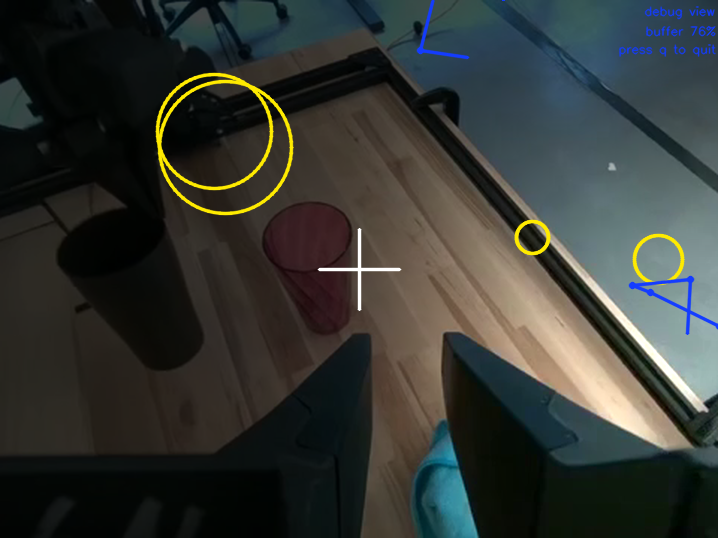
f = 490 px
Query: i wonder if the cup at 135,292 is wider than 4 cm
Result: Yes
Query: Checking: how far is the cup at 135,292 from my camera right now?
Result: 35.8 cm
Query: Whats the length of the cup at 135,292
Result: 14.9 cm
